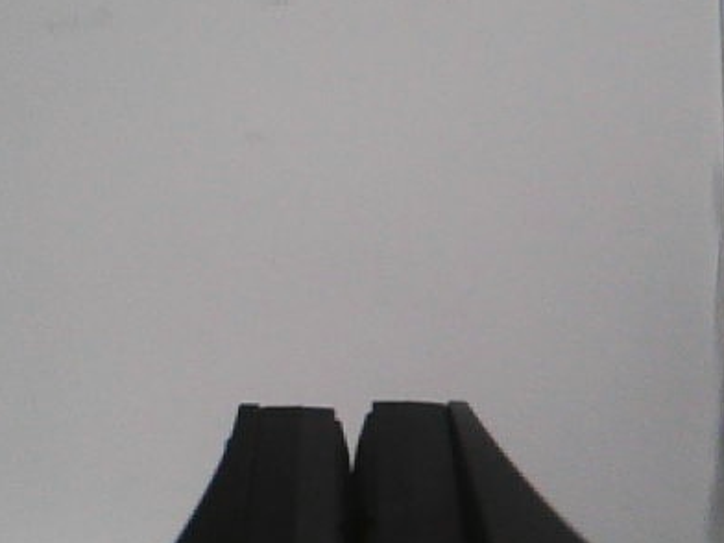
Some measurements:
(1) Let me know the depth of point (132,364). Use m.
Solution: 0.828 m
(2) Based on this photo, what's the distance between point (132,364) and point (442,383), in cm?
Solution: 27.9 cm
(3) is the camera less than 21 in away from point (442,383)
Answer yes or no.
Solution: no
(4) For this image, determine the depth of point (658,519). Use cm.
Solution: 81.1 cm
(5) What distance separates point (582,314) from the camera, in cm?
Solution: 80.6 cm
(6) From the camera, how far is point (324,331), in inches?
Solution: 32.2 in
